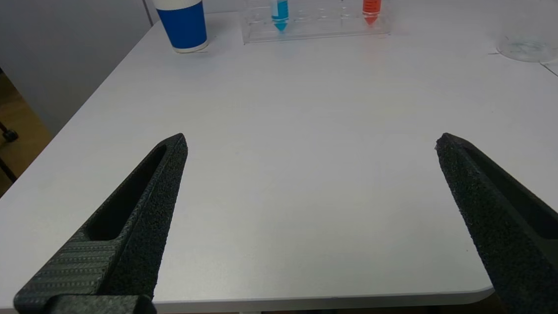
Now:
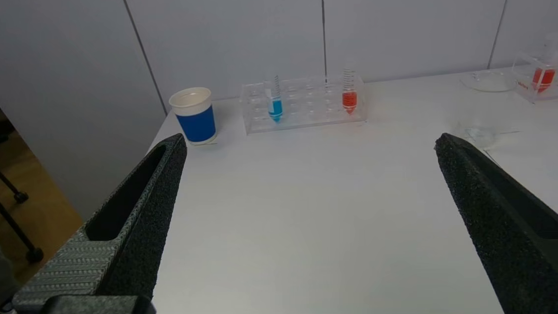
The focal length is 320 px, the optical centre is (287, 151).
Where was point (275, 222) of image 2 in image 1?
[272, 129]
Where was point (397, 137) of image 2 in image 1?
[429, 50]
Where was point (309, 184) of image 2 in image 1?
[318, 93]
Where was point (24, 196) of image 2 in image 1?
[14, 135]
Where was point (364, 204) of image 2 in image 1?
[387, 114]
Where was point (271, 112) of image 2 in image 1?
[275, 16]
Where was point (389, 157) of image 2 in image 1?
[419, 69]
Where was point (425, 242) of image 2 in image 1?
hidden
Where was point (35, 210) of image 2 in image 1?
[25, 150]
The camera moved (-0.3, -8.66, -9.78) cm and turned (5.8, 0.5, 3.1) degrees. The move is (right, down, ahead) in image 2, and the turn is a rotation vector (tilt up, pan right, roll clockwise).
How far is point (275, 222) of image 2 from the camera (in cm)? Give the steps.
Match in image 1: (272, 129)
Lens distortion: small
Without the rotation = (272, 129) rotated by (-5.8, -0.5, -3.1) degrees = (269, 162)
Shift in y = 162 - 222 = -60 px
Pixels from centre = 162 - 151 = 11 px
Depth = (focal length × move down - pixels from centre × move ahead) / shift = (320 × (-8.66) - 11 × (-9.78)) / (-60) = (-2771.2 - (-107.58)) / (-60) = -2663.62 / (-60) = 44.4 cm
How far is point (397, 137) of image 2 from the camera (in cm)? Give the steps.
Match in image 1: (429, 50)
Lens distortion: small
Without the rotation = (429, 50) rotated by (-5.8, -0.5, -3.1) degrees = (417, 78)
Shift in y = 78 - 137 = -59 px
Pixels from centre = 78 - 151 = -73 px
Depth = (focal length × move down - pixels from centre × move ahead) / shift = (320 × (-8.66) - (-73) × (-9.78)) / (-59) = (-2771.2 - 713.94) / (-59) = -3485.14 / (-59) = 59.1 cm
